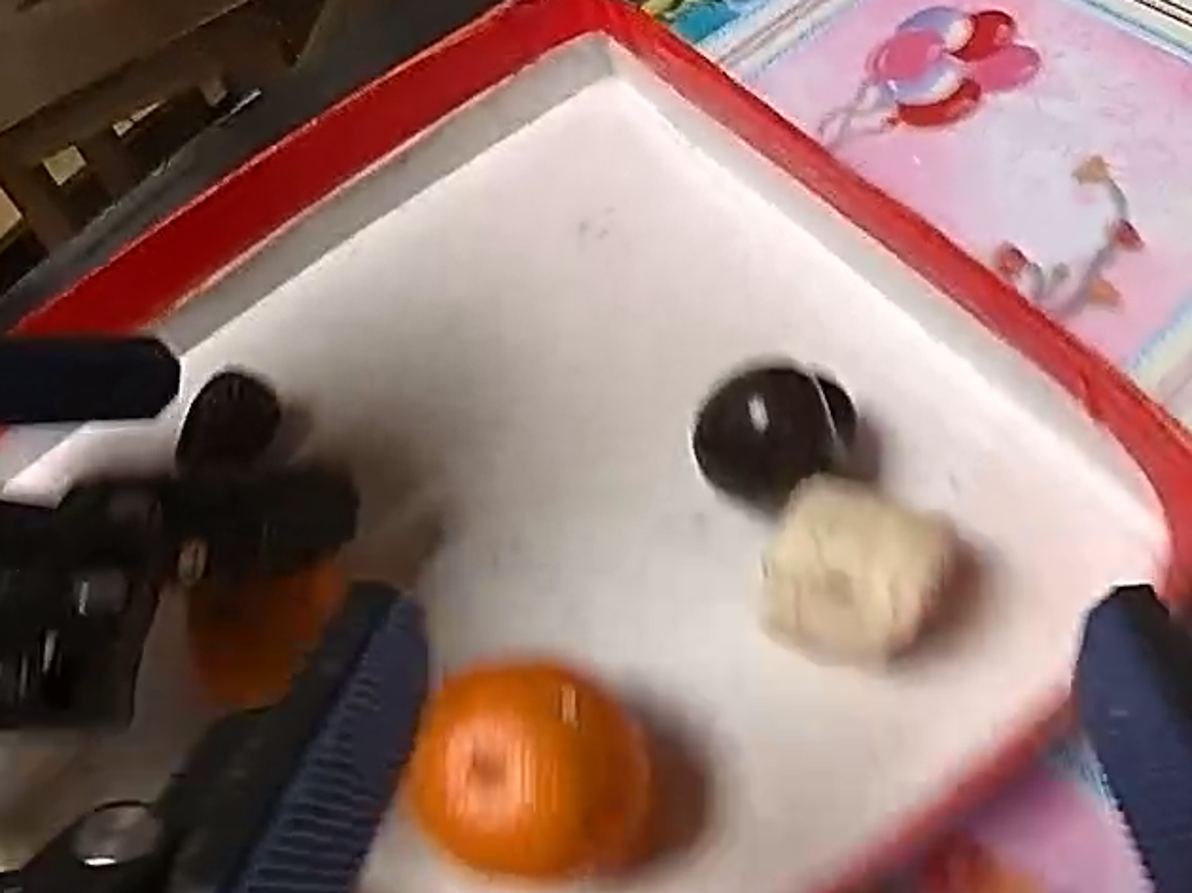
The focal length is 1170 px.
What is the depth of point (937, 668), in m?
0.182
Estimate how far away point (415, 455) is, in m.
0.230
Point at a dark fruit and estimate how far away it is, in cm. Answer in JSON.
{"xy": [772, 426], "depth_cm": 18.6}
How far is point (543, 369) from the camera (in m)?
0.238
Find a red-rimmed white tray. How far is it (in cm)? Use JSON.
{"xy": [500, 271], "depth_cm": 26.0}
